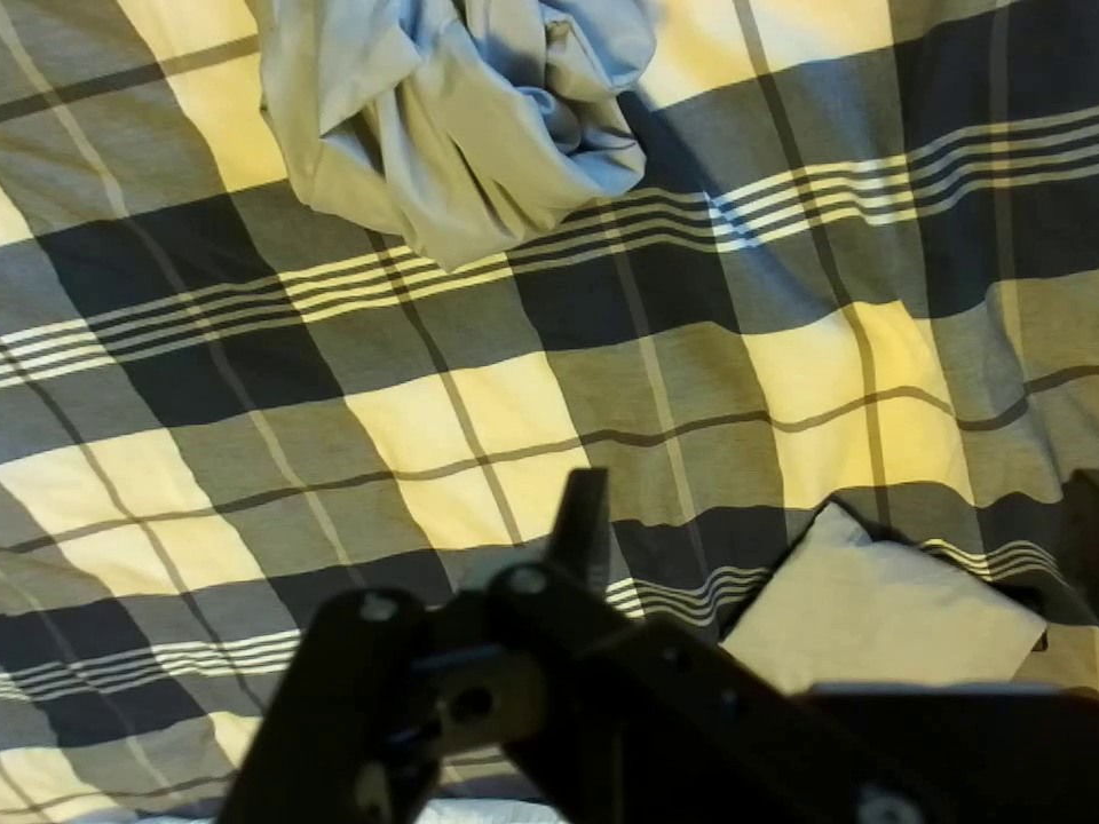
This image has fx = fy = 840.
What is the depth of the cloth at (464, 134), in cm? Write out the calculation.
True size ~ 19.5 cm
Edges: (275, 134), (631, 134)
Size in pixels = 631 - 275 = 356 px
Distance from the camera = focal length * true size / size in pixels = 840 * 19.5 / 356 = 46.0 cm
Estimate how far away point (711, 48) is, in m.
0.482
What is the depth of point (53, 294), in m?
0.594
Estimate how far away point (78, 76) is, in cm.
51.3
